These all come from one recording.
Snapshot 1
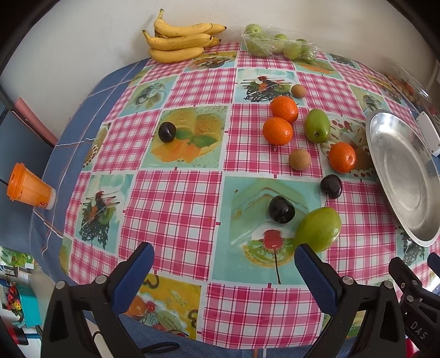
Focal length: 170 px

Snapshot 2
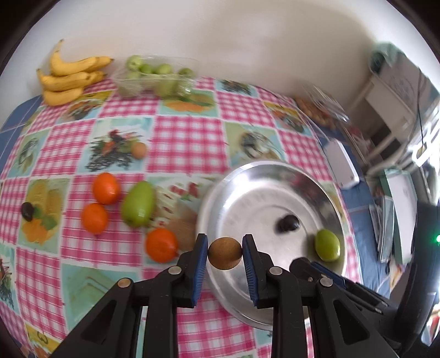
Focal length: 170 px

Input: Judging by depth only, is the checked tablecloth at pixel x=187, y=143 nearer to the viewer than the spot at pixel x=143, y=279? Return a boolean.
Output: False
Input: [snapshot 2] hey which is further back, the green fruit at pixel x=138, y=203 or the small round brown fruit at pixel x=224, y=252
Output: The green fruit
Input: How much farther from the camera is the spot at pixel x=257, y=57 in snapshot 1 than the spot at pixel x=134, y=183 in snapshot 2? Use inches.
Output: 3 inches
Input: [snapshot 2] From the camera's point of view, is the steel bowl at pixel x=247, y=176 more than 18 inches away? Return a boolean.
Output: False
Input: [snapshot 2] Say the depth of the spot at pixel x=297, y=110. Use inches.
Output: 17 inches
